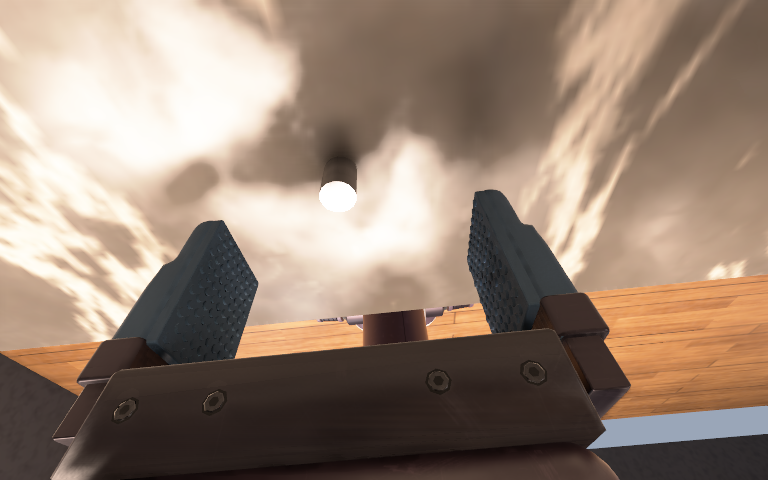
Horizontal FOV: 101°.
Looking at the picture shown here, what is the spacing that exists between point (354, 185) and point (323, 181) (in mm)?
13

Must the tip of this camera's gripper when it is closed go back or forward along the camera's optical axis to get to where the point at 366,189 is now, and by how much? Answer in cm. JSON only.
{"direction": "forward", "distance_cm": 2.9}

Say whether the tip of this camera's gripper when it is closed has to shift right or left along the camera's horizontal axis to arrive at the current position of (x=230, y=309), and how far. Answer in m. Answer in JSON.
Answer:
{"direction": "left", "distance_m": 0.045}

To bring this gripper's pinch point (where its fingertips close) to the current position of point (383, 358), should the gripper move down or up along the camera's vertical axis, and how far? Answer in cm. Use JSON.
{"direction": "down", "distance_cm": 2.3}

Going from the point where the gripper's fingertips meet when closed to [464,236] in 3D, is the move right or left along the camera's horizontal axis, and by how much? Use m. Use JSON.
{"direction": "right", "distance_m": 0.059}

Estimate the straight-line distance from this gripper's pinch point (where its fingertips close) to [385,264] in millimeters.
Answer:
69

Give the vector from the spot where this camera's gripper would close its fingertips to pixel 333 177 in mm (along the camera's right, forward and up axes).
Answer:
(-9, 3, 27)

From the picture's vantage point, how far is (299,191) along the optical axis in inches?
6.26

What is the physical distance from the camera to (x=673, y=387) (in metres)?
2.920

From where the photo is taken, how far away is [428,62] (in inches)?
4.84

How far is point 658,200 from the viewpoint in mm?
174

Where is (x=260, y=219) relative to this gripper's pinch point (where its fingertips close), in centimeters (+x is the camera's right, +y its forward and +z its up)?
(-5.5, 3.9, 1.2)

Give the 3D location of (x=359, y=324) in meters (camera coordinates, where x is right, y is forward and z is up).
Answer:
(-0.080, 1.033, -0.277)

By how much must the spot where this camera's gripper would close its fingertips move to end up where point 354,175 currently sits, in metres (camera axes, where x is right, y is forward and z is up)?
(-0.001, 0.012, 0.030)

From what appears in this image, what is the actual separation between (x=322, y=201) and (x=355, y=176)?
0.065ft

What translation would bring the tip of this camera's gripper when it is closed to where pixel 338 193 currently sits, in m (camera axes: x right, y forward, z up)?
(-0.008, 0.004, 0.021)

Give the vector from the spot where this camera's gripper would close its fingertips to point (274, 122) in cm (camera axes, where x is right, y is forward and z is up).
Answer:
(-3.5, 0.5, 5.1)

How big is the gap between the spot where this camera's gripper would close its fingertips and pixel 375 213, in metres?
0.043

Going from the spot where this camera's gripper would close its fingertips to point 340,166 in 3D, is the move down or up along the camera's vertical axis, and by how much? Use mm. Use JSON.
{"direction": "up", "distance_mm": 34}

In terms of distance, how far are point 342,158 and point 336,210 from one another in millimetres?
25
